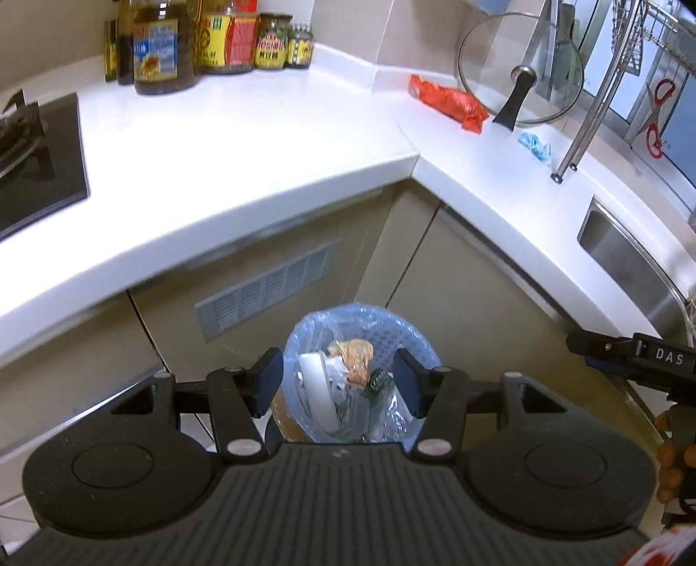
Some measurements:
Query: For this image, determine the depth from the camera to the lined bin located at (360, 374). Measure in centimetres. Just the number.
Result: 46.7
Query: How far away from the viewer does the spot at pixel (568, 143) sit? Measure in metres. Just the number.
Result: 0.657
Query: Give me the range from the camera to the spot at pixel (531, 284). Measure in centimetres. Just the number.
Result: 36.5
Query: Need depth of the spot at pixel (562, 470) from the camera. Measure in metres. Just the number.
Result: 0.044
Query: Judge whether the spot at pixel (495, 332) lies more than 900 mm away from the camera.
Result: No.
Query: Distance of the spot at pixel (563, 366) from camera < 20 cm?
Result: No.
